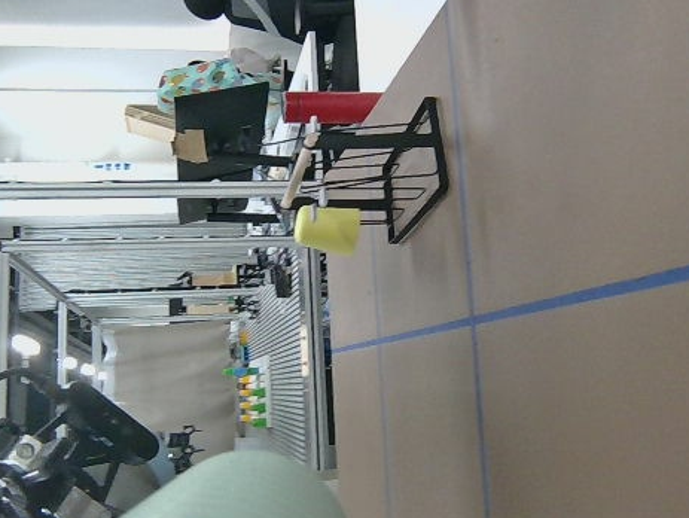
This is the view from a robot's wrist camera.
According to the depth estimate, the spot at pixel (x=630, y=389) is 47.9 centimetres from the camera.
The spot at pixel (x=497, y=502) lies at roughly 64.9 centimetres from the camera.
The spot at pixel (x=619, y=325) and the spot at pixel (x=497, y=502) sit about 24.7 centimetres from each other.
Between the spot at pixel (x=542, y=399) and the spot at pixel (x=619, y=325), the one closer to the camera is the spot at pixel (x=619, y=325).
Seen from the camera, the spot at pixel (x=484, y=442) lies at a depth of 67.3 centimetres.
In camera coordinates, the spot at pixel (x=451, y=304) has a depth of 73.9 centimetres.
